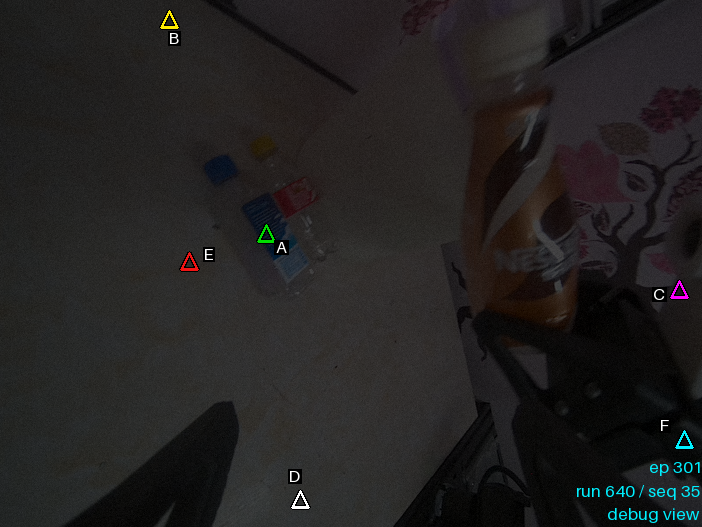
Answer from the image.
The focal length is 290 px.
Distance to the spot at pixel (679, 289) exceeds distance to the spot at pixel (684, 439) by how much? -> By about 2.3 centimeters.
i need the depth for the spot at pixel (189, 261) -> Its depth is about 31.2 centimeters.
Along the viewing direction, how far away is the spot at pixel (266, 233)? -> It's about 32.0 centimeters away.
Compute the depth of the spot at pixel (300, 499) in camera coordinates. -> About 34.5 centimeters.
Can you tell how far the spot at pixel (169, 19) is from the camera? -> 35.0 centimeters.
